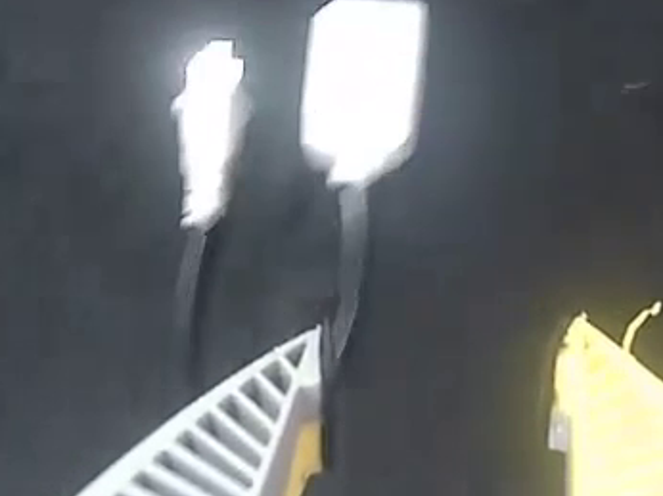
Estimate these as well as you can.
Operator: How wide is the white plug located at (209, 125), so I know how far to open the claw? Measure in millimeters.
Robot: I'd put it at 21 millimeters.
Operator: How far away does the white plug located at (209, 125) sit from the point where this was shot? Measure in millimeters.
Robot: Maybe 283 millimeters.
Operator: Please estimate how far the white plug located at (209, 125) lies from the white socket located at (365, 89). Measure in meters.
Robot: Straight line: 0.05 meters.
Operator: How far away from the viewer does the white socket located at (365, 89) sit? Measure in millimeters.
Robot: Close to 288 millimeters.
